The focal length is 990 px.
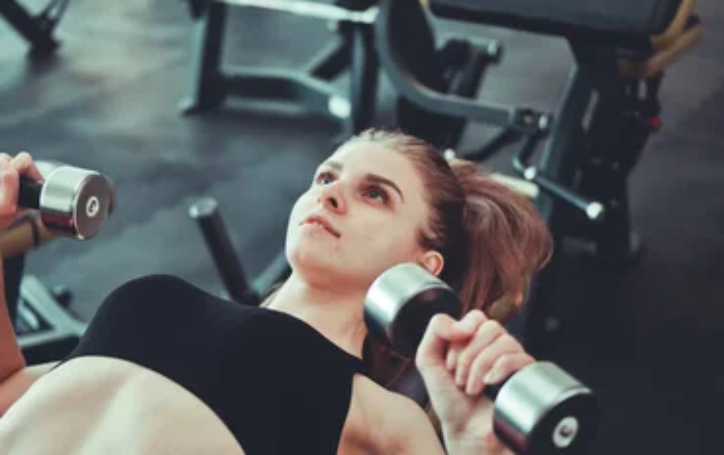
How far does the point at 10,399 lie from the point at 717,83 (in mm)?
3339

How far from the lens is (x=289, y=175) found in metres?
2.99

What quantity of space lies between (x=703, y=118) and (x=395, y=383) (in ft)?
8.65

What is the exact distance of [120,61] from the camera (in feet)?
13.1

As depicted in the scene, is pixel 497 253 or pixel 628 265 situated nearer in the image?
pixel 497 253

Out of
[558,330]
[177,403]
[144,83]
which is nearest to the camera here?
[177,403]

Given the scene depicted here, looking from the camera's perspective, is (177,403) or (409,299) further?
(177,403)

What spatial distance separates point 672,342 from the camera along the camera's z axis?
221 cm

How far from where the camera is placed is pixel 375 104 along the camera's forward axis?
3.33 meters

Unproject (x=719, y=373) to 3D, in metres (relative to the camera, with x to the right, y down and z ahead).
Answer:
(0.75, 0.31, 2.09)

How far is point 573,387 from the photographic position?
663 mm

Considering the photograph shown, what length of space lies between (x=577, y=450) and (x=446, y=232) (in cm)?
53

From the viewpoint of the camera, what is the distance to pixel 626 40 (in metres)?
1.80

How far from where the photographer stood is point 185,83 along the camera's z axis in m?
3.78

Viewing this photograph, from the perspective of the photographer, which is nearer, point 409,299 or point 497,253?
point 409,299

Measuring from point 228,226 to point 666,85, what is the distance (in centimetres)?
200

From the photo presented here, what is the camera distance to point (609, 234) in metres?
2.49

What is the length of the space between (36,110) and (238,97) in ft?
2.34

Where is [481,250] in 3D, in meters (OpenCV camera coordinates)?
(0.15, 0.03, 1.24)

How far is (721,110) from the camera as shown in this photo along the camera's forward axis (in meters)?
3.58

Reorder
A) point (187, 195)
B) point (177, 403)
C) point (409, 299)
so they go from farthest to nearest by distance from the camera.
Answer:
point (187, 195)
point (177, 403)
point (409, 299)

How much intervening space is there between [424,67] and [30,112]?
5.18ft

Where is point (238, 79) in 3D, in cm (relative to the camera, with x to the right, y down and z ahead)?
(-44, -52, 349)
